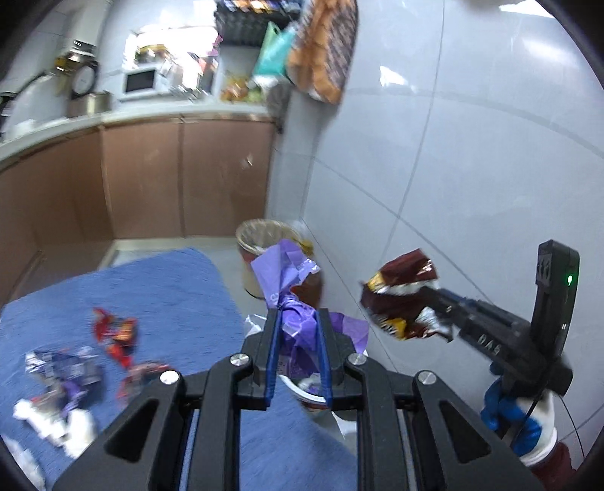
How do the spot at (403, 286) and the purple wrapper @ (298, 320) compare, which is closer to the camera?
(A) the spot at (403, 286)
(B) the purple wrapper @ (298, 320)
B
How do the spot at (338, 77) and the spot at (179, 343) compare, which is closer to the camera?
(A) the spot at (338, 77)
(B) the spot at (179, 343)
B
How do the spot at (202, 237) and the spot at (124, 119) compare, which is closer to the camera?
(A) the spot at (202, 237)
(B) the spot at (124, 119)
B
